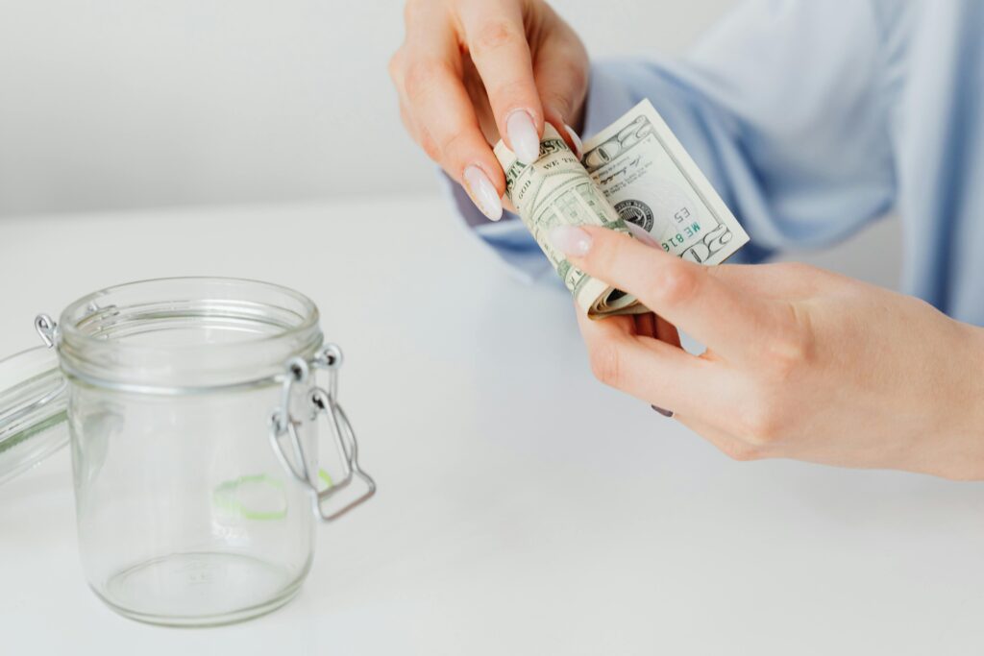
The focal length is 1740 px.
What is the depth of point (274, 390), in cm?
63.7
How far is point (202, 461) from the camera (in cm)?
63.6
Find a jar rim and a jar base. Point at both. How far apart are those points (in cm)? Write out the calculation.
Jar rim: at (194, 355), depth ≈ 60.8 cm
Jar base: at (201, 589), depth ≈ 64.0 cm
Difference in the image plane ≈ 8.6 cm
Depth difference = 64.0 − 60.8 = 3.2 cm
Straight-line distance = √(difference in the image plane² + depth difference²) = √(8.6² + 3.2²) = 9.2 cm
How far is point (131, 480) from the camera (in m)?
0.641
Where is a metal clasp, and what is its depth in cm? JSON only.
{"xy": [336, 425], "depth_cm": 63.8}
